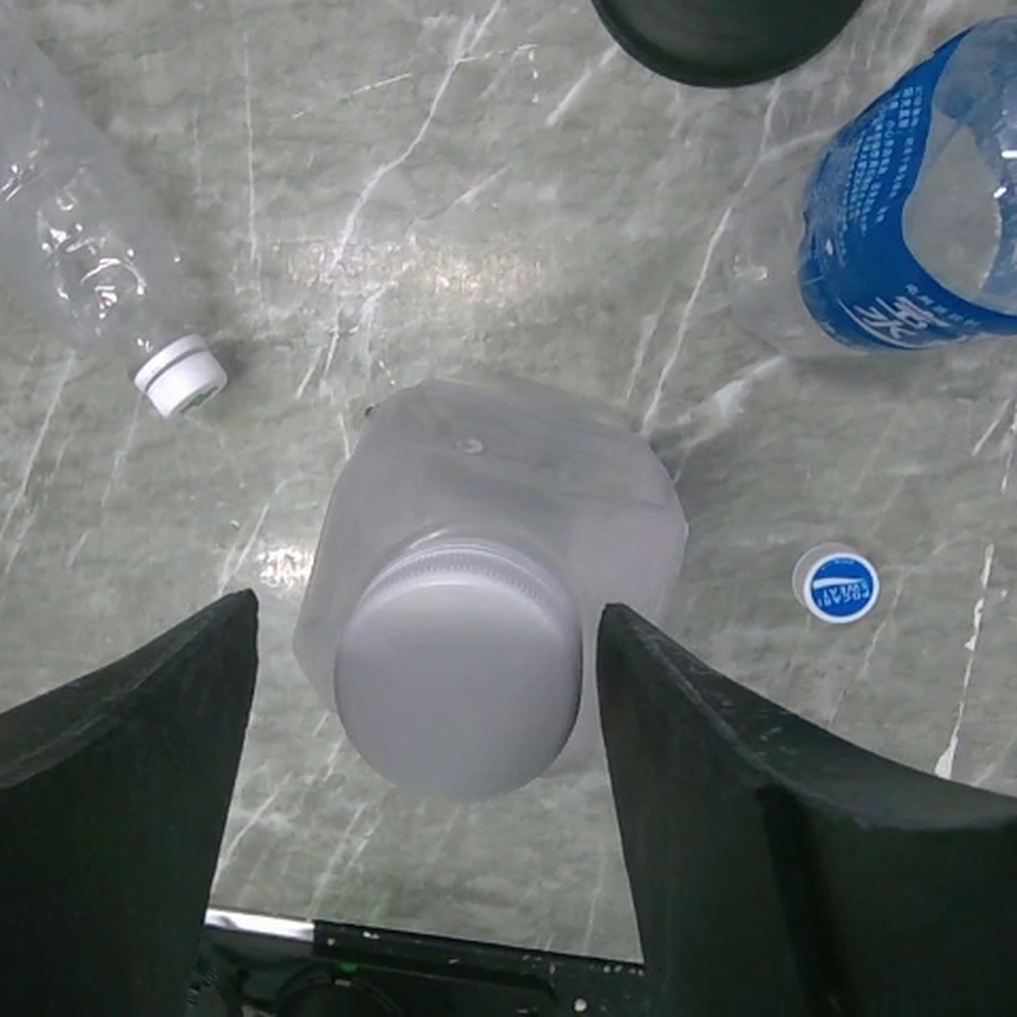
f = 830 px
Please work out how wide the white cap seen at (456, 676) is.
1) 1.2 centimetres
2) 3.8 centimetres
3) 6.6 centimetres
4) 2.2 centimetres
2
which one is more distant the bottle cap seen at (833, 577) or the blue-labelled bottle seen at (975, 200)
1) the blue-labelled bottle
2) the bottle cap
2
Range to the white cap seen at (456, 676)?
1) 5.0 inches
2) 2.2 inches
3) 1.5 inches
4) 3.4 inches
1
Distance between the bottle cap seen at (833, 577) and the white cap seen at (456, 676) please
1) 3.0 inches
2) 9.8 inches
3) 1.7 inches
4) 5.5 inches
2
